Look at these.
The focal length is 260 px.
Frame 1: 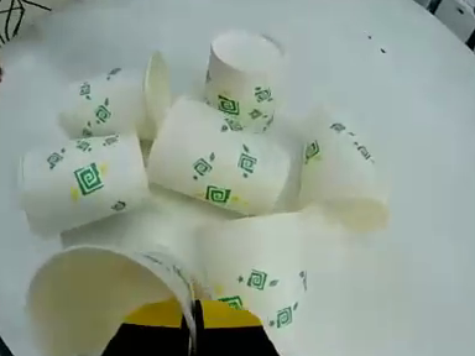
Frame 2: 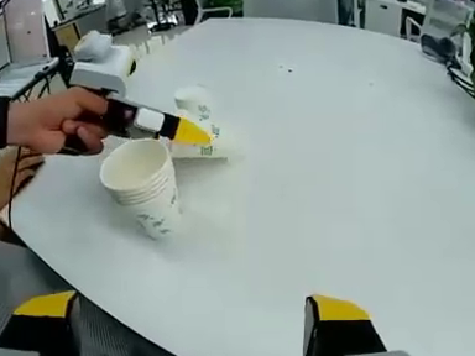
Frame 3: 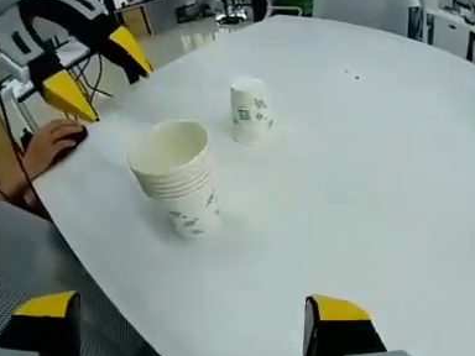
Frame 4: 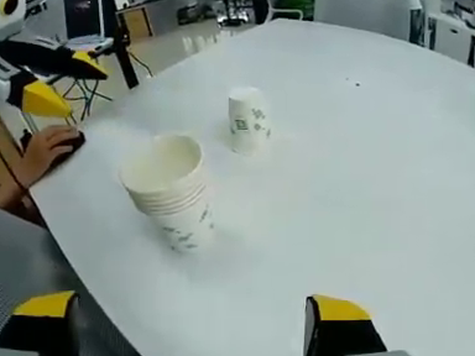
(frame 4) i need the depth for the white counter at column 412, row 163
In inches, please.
From the lens, the white counter at column 412, row 163 is about 13.0 inches away.
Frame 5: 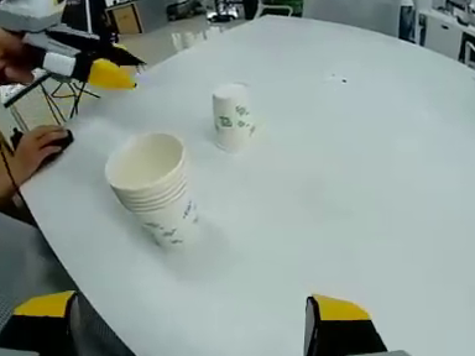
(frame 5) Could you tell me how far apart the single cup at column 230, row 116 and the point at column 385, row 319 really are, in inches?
A string stretched from the single cup at column 230, row 116 to the point at column 385, row 319 would measure 12.2 inches.
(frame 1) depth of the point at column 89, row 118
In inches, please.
Measured from the camera, the point at column 89, row 118 is 6.8 inches away.
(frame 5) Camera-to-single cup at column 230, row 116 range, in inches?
The distance between the camera and the single cup at column 230, row 116 comes out to 13.6 inches.
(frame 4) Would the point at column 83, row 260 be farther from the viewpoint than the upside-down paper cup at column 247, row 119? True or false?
False
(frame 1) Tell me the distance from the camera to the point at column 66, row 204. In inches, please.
The point at column 66, row 204 appears at a camera distance of 5.4 inches.
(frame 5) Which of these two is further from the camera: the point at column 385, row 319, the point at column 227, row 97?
Of the two, the point at column 385, row 319 and the point at column 227, row 97, the farther is the point at column 227, row 97.
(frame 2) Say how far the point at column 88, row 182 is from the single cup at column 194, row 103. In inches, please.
distance from the point at column 88, row 182 to the single cup at column 194, row 103 is roughly 8.5 inches
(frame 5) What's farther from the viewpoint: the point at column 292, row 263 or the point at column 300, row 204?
For the point at column 292, row 263 versus the point at column 300, row 204, the deeper object is the point at column 300, row 204.
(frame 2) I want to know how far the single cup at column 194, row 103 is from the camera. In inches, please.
Looking through the camera, the single cup at column 194, row 103 is about 14.3 inches away.
